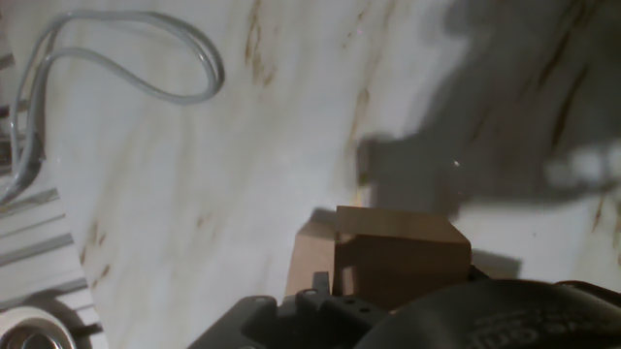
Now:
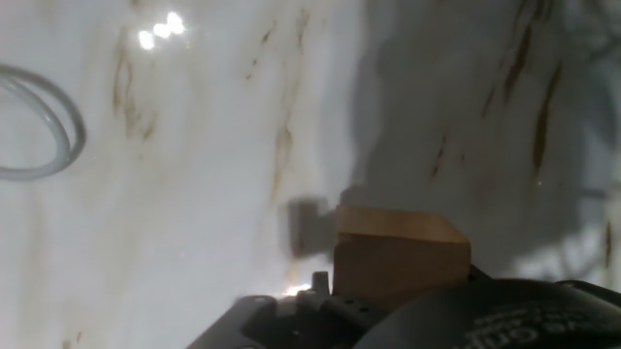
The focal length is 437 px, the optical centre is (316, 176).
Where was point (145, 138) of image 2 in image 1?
[265, 84]
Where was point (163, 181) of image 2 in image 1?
[274, 117]
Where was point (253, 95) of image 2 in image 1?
[345, 62]
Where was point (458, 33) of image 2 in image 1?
[510, 31]
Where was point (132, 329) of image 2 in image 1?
[243, 214]
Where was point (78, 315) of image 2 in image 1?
[208, 199]
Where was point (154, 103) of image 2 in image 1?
[274, 59]
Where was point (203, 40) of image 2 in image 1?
[314, 15]
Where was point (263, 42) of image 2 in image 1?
[358, 19]
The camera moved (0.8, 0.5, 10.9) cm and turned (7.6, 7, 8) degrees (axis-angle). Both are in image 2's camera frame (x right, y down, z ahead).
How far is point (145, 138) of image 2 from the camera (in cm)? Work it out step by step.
Same point in image 1: (265, 84)
Lens distortion: small
Corrected for the turn = (265, 84) rotated by (-7.6, -7, -8) degrees = (203, 153)
Parallax in x = 203 - 145 = 58 px
Pixels from centre = 203 - 316 = -113 px
Depth = (focal length · move right - pixels from centre · move ahead) / parallax = (437 · 0.8 - (-113) · 10.9) / 58 = (349.6 - (-1231.7)) / 58 = 1581.3 / 58 = 27.3 cm
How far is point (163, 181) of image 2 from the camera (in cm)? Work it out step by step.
Same point in image 1: (274, 117)
Lens distortion: small
Corrected for the turn = (274, 117) rotated by (-7.6, -7, -8) degrees = (216, 185)
Parallax in x = 216 - 163 = 53 px
Pixels from centre = 216 - 316 = -100 px
Depth = (focal length · move right - pixels from centre · move ahead) / parallax = (437 · 0.8 - (-100) · 10.9) / 53 = (349.6 - (-1090)) / 53 = 1439.6 / 53 = 27.2 cm
